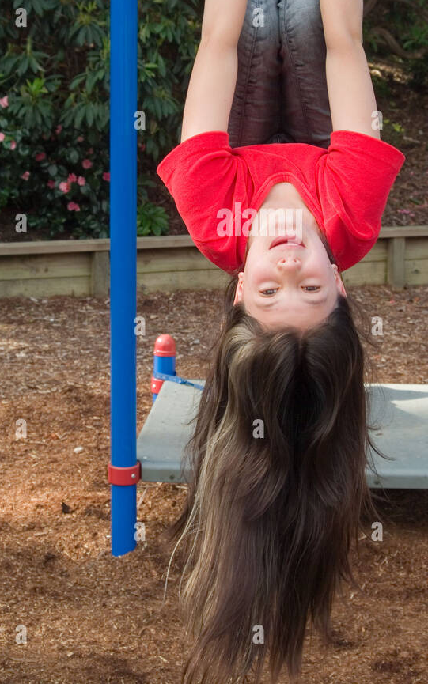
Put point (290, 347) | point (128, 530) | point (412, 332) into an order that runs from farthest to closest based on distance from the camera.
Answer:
1. point (412, 332)
2. point (128, 530)
3. point (290, 347)

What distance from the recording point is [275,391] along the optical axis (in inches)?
84.4

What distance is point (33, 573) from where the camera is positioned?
3.53 m

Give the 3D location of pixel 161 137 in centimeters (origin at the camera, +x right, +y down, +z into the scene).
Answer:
(-31, -121, 666)

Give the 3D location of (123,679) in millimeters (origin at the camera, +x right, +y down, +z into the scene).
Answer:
(-231, 867, 3005)

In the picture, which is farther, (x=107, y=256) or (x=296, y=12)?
(x=107, y=256)

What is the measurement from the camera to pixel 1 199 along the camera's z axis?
6.55 meters

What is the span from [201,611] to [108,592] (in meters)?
1.20

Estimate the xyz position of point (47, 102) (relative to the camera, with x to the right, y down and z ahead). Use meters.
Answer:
(-0.94, -1.35, 6.38)

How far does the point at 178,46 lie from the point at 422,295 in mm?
2052

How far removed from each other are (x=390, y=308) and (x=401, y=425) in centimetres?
248

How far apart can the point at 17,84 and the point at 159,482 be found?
321 centimetres

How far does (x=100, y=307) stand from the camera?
6.28 m

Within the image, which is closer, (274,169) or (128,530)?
(274,169)

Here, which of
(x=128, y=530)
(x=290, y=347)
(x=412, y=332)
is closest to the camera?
(x=290, y=347)

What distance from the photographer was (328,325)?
7.06ft

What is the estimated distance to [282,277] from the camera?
6.97 ft

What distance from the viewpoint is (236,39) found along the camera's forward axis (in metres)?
2.21

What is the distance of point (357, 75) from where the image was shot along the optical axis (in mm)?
2193

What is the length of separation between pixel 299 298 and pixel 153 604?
1.55 m

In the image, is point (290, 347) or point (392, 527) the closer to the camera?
point (290, 347)

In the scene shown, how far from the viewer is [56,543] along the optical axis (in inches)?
146

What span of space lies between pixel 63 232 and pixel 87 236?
155mm
